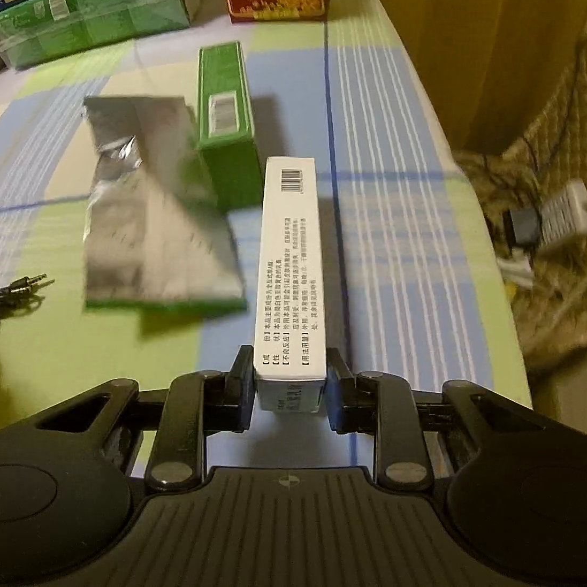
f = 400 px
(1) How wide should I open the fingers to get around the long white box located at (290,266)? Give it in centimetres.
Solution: Something like 2.3 centimetres.
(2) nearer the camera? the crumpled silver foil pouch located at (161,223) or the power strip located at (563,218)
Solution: Closer: the crumpled silver foil pouch
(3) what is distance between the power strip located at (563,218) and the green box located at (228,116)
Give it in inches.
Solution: Straight line: 20.0 inches.
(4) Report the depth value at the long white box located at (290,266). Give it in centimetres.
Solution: Estimated at 14.8 centimetres.
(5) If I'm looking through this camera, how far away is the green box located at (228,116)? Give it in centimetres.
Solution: Its depth is about 20.8 centimetres.
